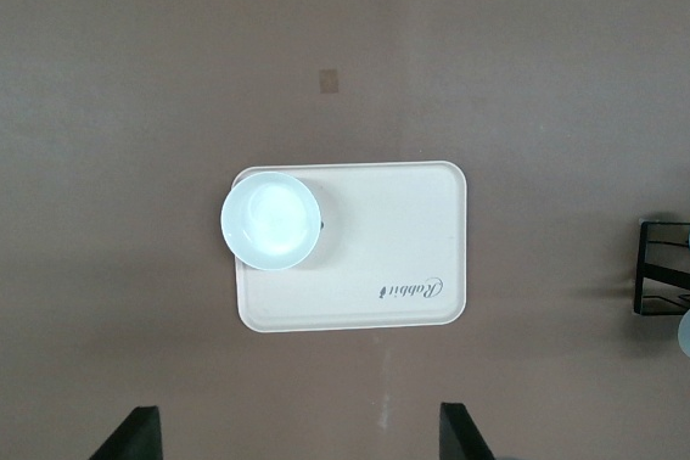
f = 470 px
Edge to edge, how wide is the bowl, in metres? Answer: 0.120
How far away from the viewer does the bowl sit, in metres? Answer: 0.603
What distance separates the tray from the camera, in metres? Answer: 0.630
